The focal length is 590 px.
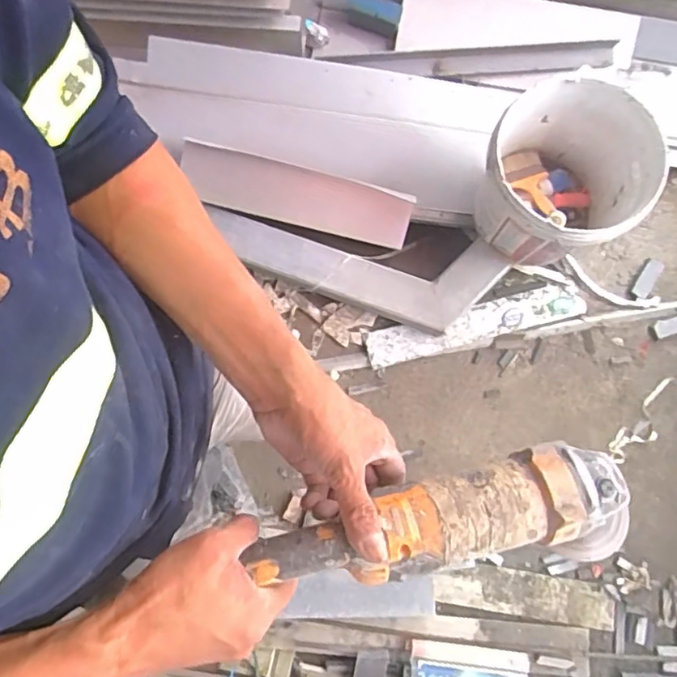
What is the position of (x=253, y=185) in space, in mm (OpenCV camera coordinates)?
(-201, -360, 1368)

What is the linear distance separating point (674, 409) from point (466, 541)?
1.233m

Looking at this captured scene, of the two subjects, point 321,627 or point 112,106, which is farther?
point 321,627

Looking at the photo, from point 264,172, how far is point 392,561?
1.107m

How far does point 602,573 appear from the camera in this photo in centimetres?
134.4

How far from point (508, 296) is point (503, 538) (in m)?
1.125

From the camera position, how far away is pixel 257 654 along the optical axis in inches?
50.82

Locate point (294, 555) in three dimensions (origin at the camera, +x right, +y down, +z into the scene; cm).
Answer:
(-3.0, 14.8, 40.8)

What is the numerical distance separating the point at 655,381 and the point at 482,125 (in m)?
0.767

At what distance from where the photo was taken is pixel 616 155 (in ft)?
3.841

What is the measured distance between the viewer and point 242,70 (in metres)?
1.369

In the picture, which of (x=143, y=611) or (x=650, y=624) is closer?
(x=143, y=611)

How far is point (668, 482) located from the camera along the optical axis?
4.600ft

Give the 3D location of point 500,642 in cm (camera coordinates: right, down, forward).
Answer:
(35.2, 66.0, 130.3)

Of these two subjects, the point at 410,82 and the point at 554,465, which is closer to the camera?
the point at 554,465

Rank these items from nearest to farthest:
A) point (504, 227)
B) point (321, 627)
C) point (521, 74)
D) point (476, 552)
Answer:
1. point (476, 552)
2. point (504, 227)
3. point (321, 627)
4. point (521, 74)

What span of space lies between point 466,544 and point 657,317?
129.0 centimetres

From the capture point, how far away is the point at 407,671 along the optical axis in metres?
1.258

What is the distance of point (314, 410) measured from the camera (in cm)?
40.8

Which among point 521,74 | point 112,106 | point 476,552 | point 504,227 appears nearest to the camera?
point 112,106

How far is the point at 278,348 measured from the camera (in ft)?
1.326

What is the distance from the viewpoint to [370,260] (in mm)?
1404

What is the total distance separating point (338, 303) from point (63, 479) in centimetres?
120.4
